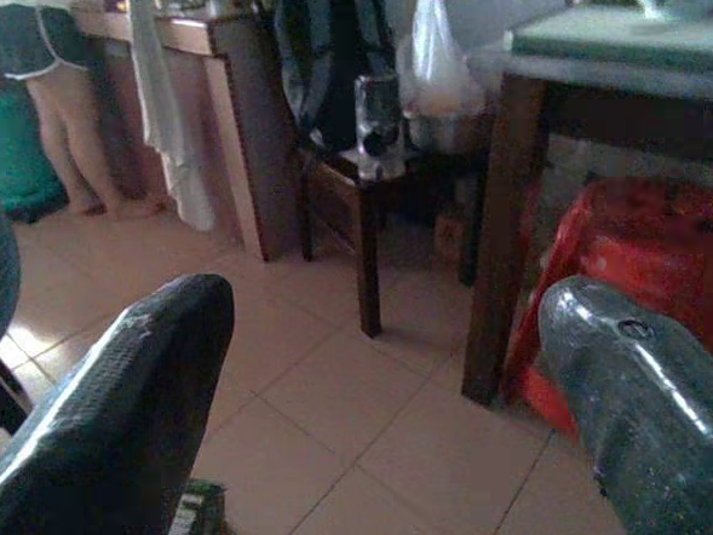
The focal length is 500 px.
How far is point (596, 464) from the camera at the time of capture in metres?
0.079

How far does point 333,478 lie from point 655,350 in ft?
3.010

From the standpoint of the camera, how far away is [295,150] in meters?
1.201

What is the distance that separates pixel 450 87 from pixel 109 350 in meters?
0.995

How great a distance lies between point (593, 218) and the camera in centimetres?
78.5

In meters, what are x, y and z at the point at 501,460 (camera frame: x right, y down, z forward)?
(0.267, 0.355, 0.902)

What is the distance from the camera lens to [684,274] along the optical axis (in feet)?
2.214

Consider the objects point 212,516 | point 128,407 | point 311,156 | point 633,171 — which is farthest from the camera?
point 311,156

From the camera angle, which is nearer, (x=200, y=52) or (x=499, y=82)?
(x=499, y=82)

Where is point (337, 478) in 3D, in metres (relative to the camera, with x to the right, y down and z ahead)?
(-0.035, 0.388, 0.902)

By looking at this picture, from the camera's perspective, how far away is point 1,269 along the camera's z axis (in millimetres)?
438

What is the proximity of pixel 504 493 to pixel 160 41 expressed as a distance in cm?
125.3

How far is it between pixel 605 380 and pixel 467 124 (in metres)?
1.008

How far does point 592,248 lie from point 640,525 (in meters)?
0.766

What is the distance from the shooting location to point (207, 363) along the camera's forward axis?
0.287ft

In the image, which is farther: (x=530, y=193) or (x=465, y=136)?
(x=465, y=136)

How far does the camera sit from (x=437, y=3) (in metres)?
0.912

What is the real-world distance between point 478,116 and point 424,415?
0.618 metres

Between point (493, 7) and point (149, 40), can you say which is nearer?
point (493, 7)

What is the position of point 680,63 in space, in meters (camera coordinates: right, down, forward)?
(0.358, -0.225, 0.544)

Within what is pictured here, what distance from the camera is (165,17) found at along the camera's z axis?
1169 mm

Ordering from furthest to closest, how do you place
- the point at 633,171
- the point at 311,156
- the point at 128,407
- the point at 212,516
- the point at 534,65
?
the point at 311,156 > the point at 633,171 > the point at 212,516 > the point at 534,65 > the point at 128,407

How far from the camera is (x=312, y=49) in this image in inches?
42.21
